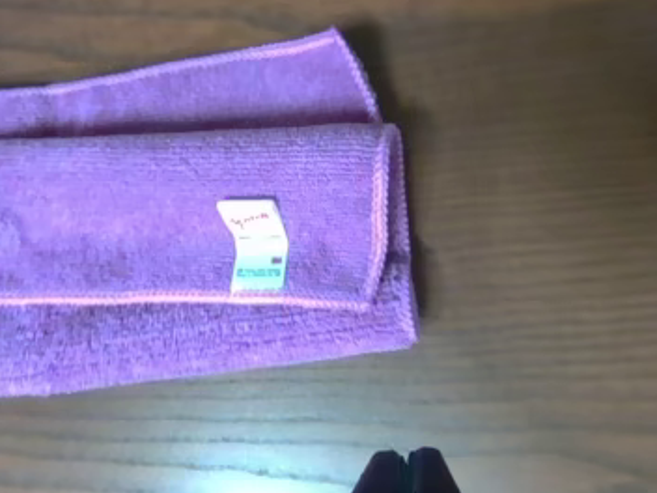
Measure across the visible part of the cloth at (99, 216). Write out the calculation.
Actual size: about 12.3 cm
Opposite edges: (82, 81), (120, 383)
Size in pixels = sqrt((120 - 82)^2 + (383 - 81)^2) = 304 px
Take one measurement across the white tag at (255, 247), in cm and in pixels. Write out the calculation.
Actual size: about 3.3 cm
Opposite edges: (248, 200), (263, 290)
Size in pixels = sqrt((263 - 248)^2 + (290 - 200)^2) = 91 px
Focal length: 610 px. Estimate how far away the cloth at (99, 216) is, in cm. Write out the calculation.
Distance from the camera = focal length * actual size / size in pixels = 610 * 12.3 / 304 = 24.7 cm
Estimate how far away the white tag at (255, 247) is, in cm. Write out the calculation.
Distance from the camera = focal length * actual size / size in pixels = 610 * 3.3 / 91 = 22.1 cm
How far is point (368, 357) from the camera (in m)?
0.235
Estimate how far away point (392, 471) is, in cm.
8.4
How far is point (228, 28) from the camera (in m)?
0.246
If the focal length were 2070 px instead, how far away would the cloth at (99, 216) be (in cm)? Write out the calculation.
Distance from the camera = focal length * actual size / size in pixels = 2070 * 12.3 / 304 = 83.8 cm
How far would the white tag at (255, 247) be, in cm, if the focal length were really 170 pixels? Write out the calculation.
Distance from the camera = focal length * actual size / size in pixels = 170 * 3.3 / 91 = 6.2 cm
